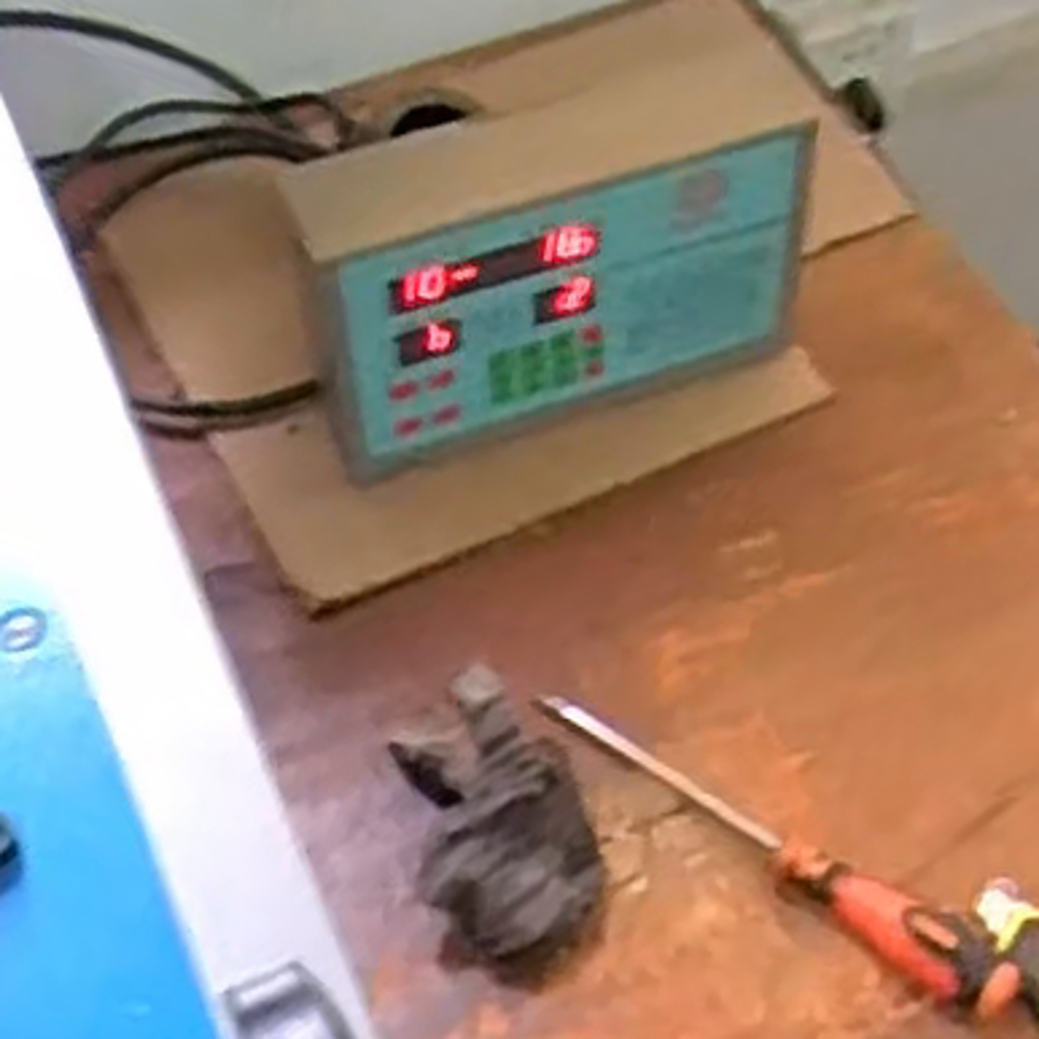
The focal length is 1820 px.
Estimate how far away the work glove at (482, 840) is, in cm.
72.5
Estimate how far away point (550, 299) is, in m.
0.797
